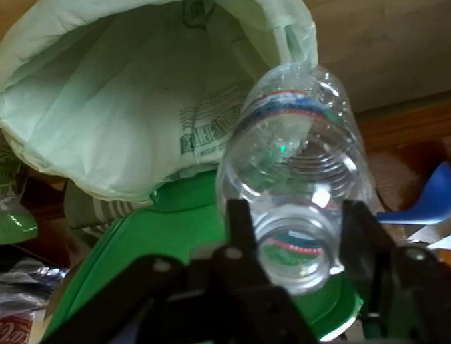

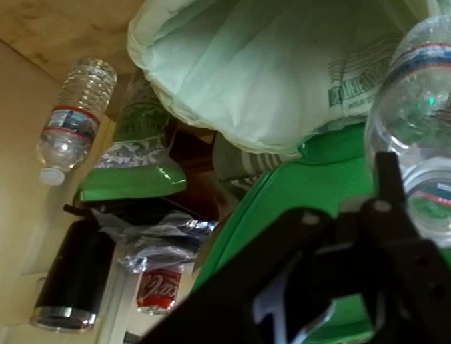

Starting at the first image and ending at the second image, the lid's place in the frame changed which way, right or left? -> right
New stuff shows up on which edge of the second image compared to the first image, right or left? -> left
